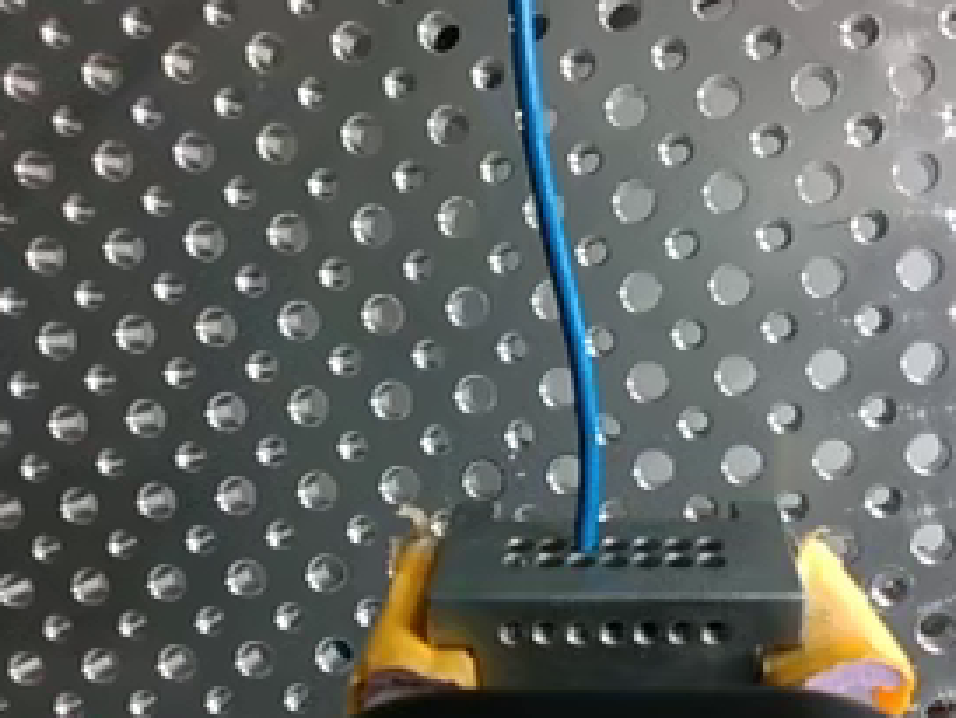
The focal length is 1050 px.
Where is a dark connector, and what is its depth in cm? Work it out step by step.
Pixel: (621, 597)
Opposite edges: (428, 606), (799, 592)
Apparent size = sqrt((799 - 428)^2 + (606 - 592)^2) = 371 px
True size ≈ 4.1 cm
Depth = focal length * true size / apparent size = 1050 * 4.1 / 371 = 11.6 cm
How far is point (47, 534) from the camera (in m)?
0.26
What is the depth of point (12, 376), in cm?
25.5
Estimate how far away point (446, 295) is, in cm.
24.1
